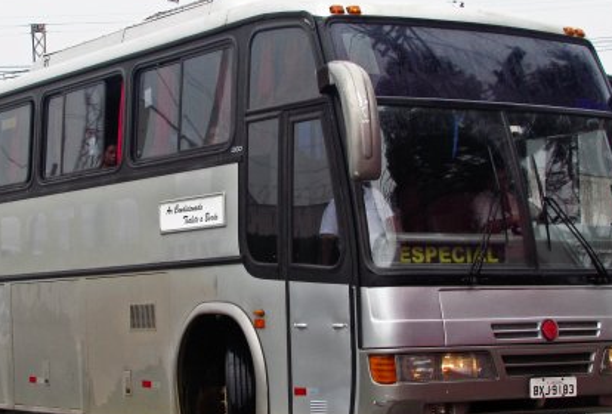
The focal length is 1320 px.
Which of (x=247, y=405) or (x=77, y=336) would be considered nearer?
(x=247, y=405)

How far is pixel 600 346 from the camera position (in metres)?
9.33

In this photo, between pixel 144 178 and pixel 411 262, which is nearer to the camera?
pixel 411 262

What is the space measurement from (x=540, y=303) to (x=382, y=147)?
1.53 metres

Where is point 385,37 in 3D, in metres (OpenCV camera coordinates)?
(0.56, -1.21, 9.50)

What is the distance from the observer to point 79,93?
12285 mm

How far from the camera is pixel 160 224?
10.9m

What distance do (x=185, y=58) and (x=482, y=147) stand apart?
283cm

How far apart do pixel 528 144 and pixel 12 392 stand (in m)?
6.32

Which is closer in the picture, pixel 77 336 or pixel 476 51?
pixel 476 51

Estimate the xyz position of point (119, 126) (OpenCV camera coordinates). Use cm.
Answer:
(-165, -71, 1159)

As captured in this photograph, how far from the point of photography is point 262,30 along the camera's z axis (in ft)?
32.8

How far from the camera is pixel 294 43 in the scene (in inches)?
380

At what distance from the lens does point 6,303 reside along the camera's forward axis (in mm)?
13270

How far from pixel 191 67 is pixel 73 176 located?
80.3 inches

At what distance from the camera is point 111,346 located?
11553 millimetres

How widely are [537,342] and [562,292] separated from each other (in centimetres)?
42

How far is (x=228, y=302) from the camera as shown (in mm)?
10028

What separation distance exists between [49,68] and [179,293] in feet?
11.2

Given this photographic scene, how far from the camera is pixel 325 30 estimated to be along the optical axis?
939 cm

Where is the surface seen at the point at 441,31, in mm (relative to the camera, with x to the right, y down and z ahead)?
(987, -1280, 9727)
